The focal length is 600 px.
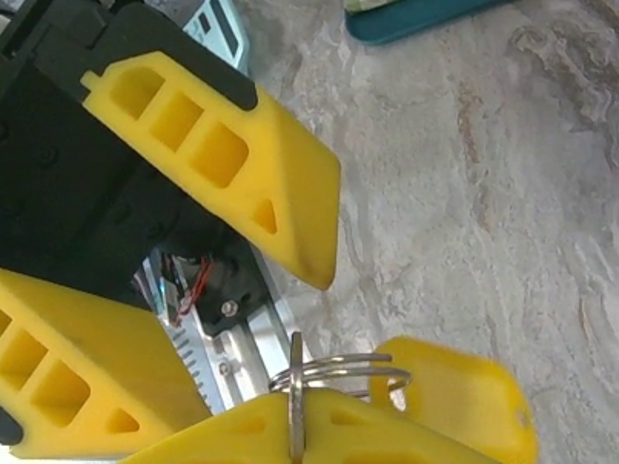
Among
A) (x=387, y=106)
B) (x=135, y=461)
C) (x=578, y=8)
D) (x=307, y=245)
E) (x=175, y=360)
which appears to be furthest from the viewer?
(x=387, y=106)

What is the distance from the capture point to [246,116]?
0.12m

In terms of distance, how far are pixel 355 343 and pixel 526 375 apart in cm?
12.4

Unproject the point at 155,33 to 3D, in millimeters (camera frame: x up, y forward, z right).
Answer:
(43, 125, -33)

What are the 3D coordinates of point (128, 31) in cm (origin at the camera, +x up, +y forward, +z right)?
(4.4, 12.6, -3.9)

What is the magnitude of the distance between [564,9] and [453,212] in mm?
174

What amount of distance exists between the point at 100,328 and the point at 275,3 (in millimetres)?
543

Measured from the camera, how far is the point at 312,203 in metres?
0.12

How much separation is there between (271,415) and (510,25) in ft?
1.49

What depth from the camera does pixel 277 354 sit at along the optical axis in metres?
0.49

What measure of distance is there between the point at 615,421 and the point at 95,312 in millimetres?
324

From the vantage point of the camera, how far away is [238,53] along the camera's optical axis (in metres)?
0.57

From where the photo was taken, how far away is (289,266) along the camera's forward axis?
0.11m

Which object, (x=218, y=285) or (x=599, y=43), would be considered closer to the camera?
(x=599, y=43)

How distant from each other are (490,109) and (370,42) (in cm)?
13.2

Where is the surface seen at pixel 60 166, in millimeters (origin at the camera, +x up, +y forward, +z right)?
(17, 155, -66)

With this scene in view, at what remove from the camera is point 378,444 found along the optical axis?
2.93 inches

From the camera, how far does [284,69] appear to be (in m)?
0.58

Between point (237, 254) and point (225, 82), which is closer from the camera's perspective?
point (225, 82)

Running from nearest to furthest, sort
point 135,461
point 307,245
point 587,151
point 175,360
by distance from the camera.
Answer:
point 135,461 → point 307,245 → point 175,360 → point 587,151

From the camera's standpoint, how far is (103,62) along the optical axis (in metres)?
0.13

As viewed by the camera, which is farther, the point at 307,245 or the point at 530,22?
the point at 530,22

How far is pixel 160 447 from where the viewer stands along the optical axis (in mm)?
74
